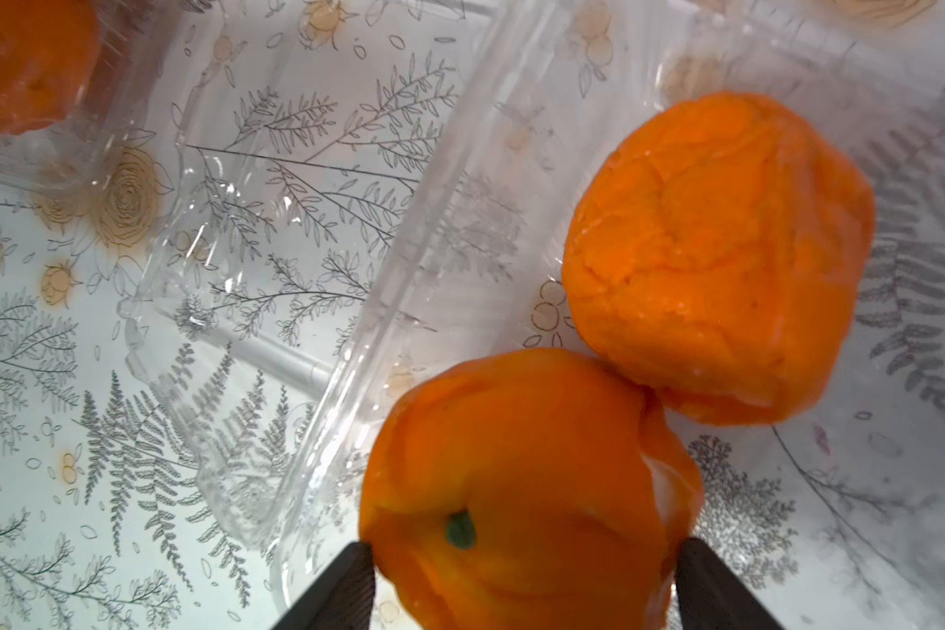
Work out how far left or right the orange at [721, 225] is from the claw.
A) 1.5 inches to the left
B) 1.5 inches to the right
B

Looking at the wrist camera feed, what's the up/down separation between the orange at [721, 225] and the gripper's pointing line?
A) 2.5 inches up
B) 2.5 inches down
A

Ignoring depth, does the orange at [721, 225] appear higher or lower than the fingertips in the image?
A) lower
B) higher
B

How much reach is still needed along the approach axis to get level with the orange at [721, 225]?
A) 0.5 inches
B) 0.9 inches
B

